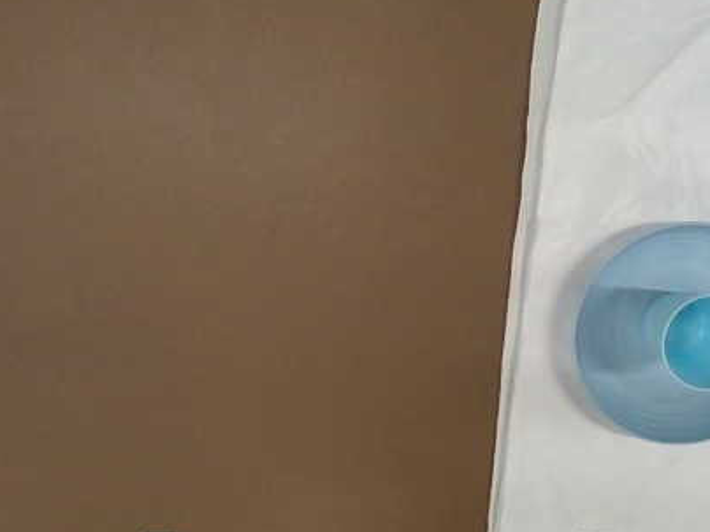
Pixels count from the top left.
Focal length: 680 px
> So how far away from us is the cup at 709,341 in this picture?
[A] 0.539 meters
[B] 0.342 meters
A
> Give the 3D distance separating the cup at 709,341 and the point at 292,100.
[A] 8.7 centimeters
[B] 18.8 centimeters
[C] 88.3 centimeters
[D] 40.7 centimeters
D
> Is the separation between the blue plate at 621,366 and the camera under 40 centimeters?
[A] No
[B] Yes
A
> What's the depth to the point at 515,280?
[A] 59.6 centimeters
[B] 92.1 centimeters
A
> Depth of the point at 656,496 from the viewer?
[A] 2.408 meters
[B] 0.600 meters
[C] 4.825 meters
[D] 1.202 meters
B
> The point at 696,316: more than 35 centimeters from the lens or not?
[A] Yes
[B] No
A
